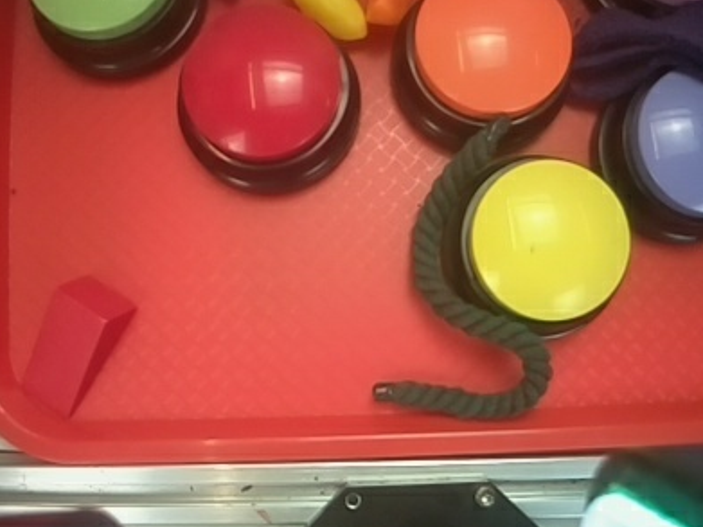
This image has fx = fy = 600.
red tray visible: YES.
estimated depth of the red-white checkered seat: Not in the image.
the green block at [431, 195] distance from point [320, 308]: Not in view.
